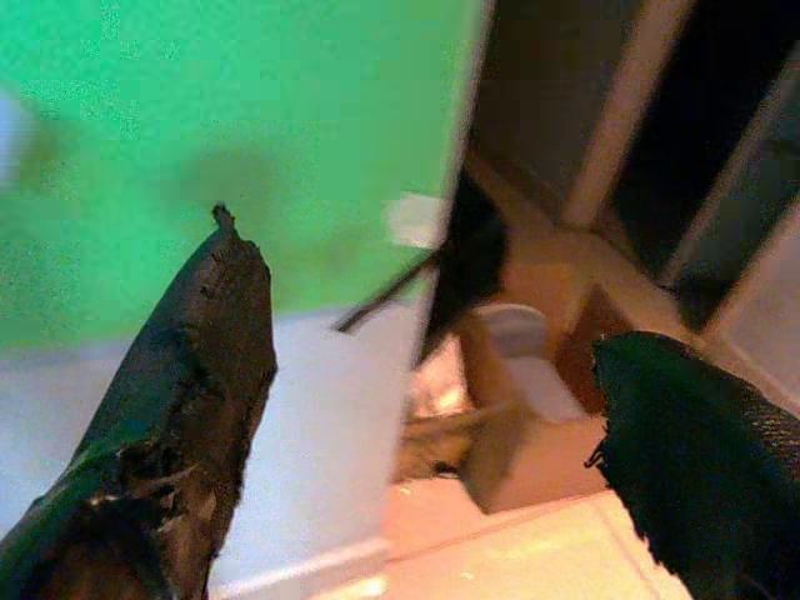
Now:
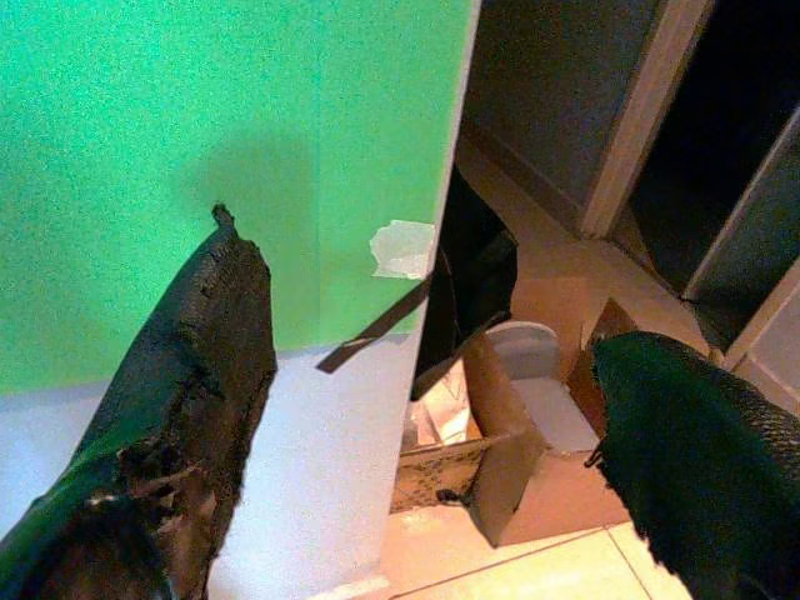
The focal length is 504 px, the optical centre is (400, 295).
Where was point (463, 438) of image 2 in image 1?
[459, 410]
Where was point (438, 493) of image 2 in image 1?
[434, 465]
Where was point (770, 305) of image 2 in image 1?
[741, 290]
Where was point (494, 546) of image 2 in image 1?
[487, 513]
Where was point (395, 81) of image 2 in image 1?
[419, 74]
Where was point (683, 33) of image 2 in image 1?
[662, 34]
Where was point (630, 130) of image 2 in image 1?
[613, 126]
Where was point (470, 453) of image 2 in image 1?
[465, 427]
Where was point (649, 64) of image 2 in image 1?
[630, 63]
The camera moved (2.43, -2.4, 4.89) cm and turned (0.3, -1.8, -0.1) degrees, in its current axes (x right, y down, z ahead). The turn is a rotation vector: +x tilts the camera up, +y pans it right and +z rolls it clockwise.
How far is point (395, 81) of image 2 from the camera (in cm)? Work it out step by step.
Same point in image 1: (419, 74)
Lens distortion: small
Without the rotation = (419, 74) rotated by (-0.3, 1.8, 0.1) degrees = (435, 77)
Parallax in x = 435 − 395 = 40 px
Pixels from centre = 435 − 400 = 35 px
Depth = (focal length × move right − pixels from centre × move ahead) ÷ parallax = (504 × 2.43 − 35 × 4.89) ÷ 40 = (1224.72 − 171.15) ÷ 40 = 1053.57 ÷ 40 = 26.3 cm
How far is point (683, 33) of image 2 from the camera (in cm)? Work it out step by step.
Same point in image 1: (662, 34)
Lens distortion: small
Without the rotation = (662, 34) rotated by (-0.3, 1.8, 0.1) degrees = (682, 33)
Parallax in x = 682 − 683 = -1 px, too small to triangulate
Depth ≈ 113.9 cm
